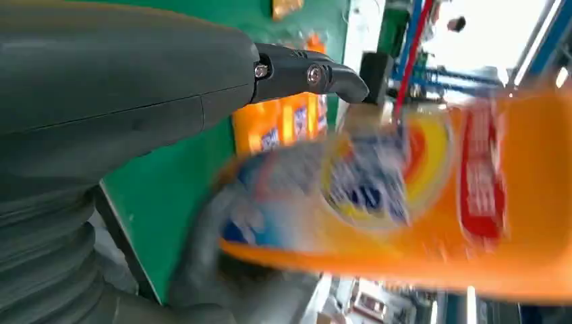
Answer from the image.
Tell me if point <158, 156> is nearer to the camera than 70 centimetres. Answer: Yes
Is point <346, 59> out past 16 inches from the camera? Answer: Yes
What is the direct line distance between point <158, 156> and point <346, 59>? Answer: Going straight from point <158, 156> to point <346, 59> covers 28 inches.
